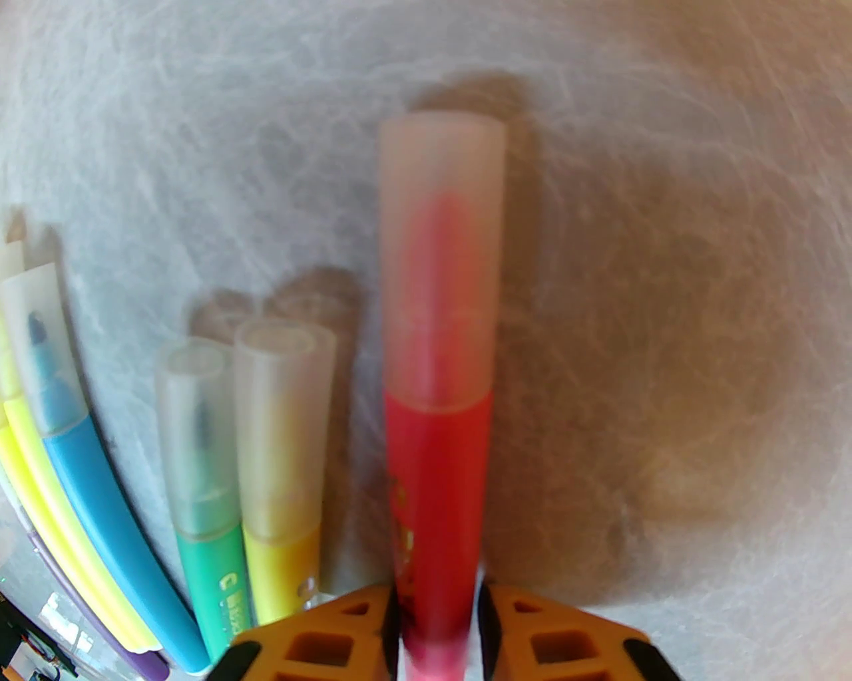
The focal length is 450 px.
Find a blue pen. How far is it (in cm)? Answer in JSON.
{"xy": [146, 596], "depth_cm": 9.0}
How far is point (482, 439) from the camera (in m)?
0.062
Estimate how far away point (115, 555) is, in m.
0.082
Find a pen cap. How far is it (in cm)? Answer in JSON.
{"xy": [442, 159], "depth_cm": 4.6}
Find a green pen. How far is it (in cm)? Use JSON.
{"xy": [194, 367], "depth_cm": 6.5}
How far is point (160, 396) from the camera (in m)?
0.065
